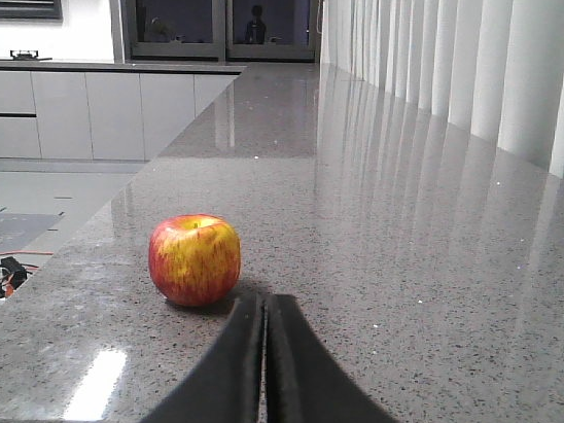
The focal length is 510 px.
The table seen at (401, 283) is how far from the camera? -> Roughly 452 millimeters.
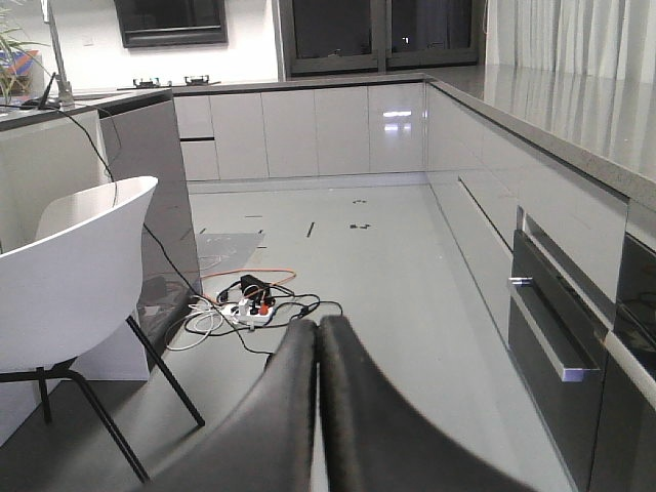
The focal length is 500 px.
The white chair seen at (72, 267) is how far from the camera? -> Roughly 971 millimeters.
